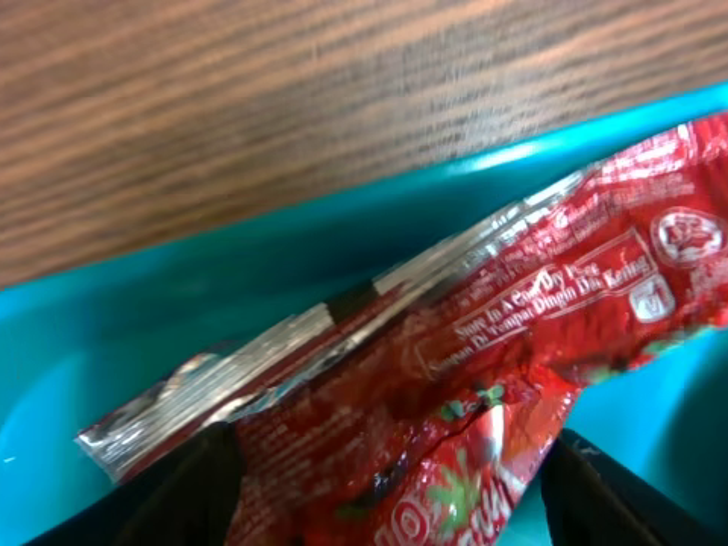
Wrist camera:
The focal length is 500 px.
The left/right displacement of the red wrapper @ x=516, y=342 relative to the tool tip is 22 mm to the right.
